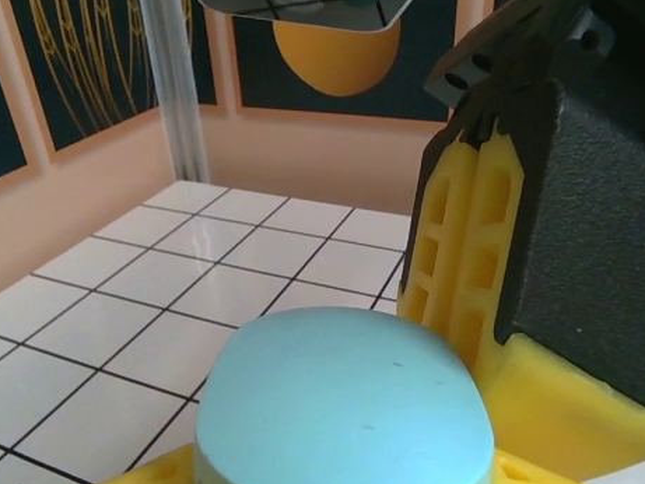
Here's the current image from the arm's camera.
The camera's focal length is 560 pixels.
From the camera's point of view, is the case @ (347,445) or point (537,58) farther away?

I'd go with point (537,58).

As seen in the photo, which lies farther from the camera: point (370,76) or point (530,411)?

Point (370,76) is further.

Estimate the depth separation of point (316,130) relative to point (87,318). Round it.

I'd say 25 cm.

How far away does point (135,48) sit from the point where this was shot? Round it.

Roughly 79 cm from the viewpoint.

what is distance of point (386,200) to the camera
Round it.

Roughly 82 cm from the viewpoint.

Estimate the true distance between the case @ (347,445) and point (386,200). Round it.

Close to 76 cm.

Measure how far point (370,76) and point (316,130) are from each other. Round it.

~11 cm

